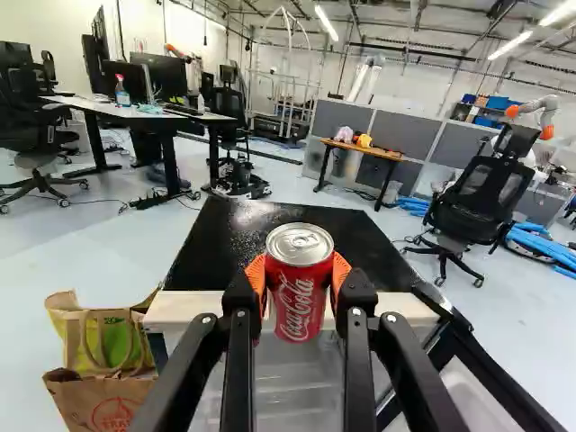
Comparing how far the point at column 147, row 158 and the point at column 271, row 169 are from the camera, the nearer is the point at column 147, row 158.
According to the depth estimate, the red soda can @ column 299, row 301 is 0.18 metres from the camera.
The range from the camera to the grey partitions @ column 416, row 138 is 2.83 metres.
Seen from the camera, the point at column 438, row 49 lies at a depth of 5.90 metres.
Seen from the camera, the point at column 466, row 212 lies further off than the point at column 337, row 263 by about 1.49 metres.
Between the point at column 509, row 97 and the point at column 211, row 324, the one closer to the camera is the point at column 211, row 324.
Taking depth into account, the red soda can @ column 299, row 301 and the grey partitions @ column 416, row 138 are 3.32 metres apart.
